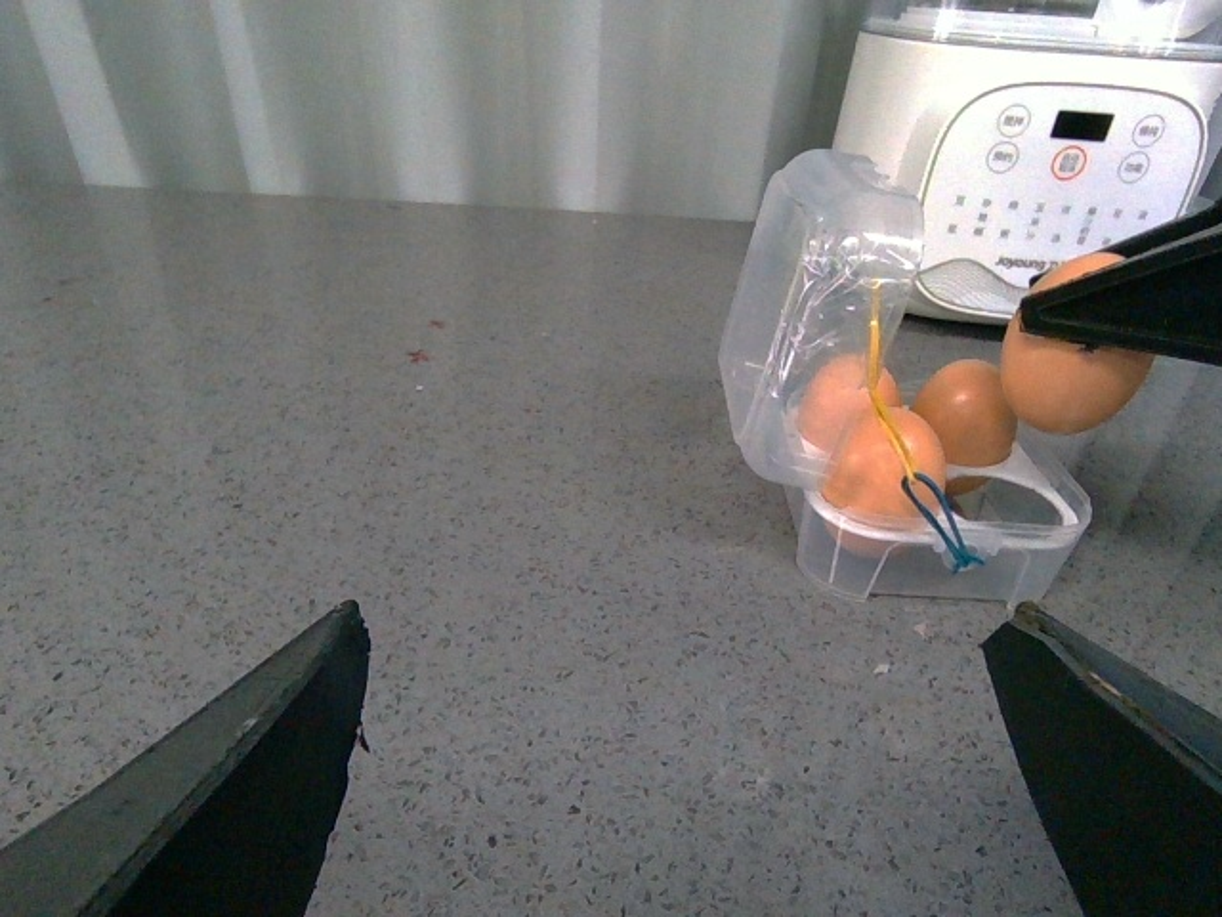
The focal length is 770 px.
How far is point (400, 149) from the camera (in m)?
0.705
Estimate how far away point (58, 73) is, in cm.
67.9
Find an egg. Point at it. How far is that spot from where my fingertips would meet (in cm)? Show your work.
Where the fingertips would meet: at (677, 630), depth ≈ 10.2 cm
Egg: at (961, 402), depth ≈ 28.7 cm
Forward = object depth − fingertip depth = 28.7 − 10.2 = 18.5 cm
Right of the fingertips ≈ 12.4 cm
Down from the fingertips ≈ -4.7 cm
Distance = √(forward² + right² + down²) = √(18.5² + 12.4² + (-4.7)²) = 22.8 cm
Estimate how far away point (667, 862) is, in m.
0.185
